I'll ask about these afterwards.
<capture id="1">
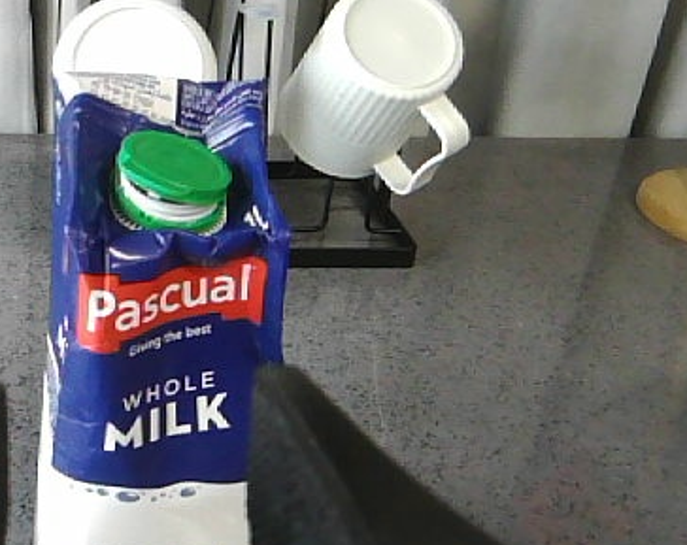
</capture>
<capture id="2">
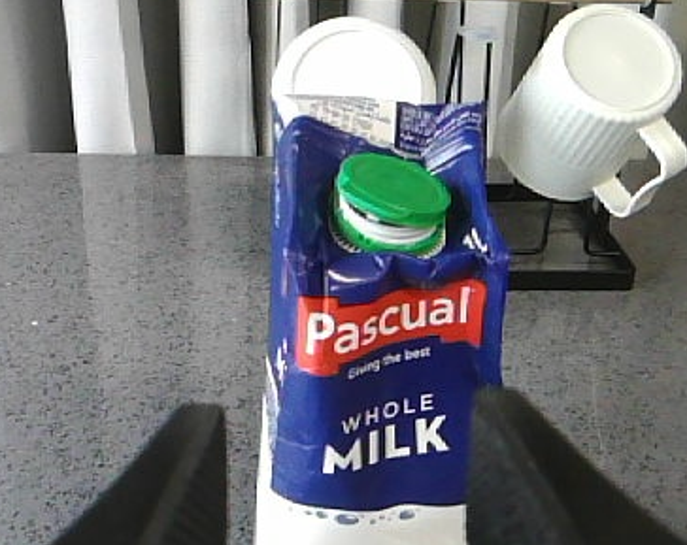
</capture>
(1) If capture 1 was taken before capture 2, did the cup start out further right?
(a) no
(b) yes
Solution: (a) no
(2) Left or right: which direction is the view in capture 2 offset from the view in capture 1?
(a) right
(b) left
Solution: (b) left
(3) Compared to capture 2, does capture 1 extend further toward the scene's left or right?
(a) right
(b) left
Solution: (a) right
